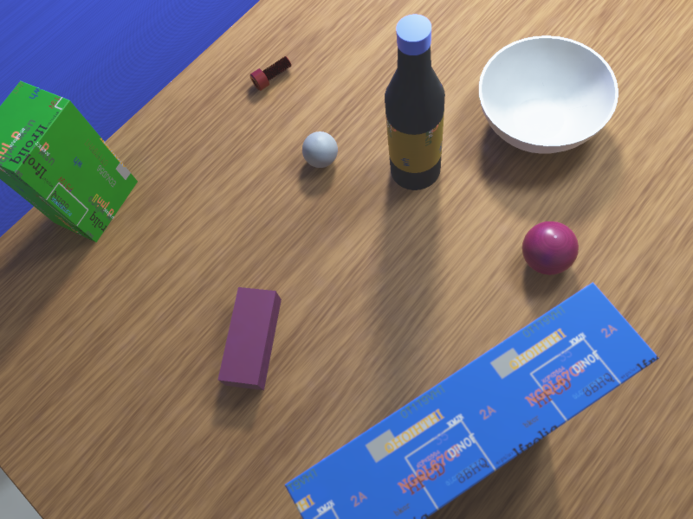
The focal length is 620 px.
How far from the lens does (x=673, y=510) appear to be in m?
0.569

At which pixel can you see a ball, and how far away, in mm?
(320,150), 717 mm

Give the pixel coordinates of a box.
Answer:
(477, 416)

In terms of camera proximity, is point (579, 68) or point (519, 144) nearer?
point (519, 144)

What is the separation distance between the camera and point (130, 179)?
2.489ft

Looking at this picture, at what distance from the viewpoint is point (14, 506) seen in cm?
156.9

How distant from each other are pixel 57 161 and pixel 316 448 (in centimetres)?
39.9

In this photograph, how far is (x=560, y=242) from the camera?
0.623 metres

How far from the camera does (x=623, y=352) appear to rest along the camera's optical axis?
0.328m

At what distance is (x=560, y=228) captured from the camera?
0.631 m

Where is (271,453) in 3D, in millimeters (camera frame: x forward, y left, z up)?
(629, 76, -198)

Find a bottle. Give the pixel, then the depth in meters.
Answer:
(414, 108), 0.590 meters

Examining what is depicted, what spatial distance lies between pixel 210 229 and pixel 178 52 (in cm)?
50.4

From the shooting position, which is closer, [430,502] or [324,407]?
[430,502]

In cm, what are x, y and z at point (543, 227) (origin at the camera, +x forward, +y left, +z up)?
(63.7, -20.4, 3.4)

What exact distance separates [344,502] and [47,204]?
515mm

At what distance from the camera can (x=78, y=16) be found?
2.956 feet

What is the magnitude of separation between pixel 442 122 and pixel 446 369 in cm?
25.6

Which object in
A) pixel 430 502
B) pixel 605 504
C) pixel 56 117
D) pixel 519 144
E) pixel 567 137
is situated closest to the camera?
pixel 430 502

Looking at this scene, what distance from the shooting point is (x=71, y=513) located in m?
0.627
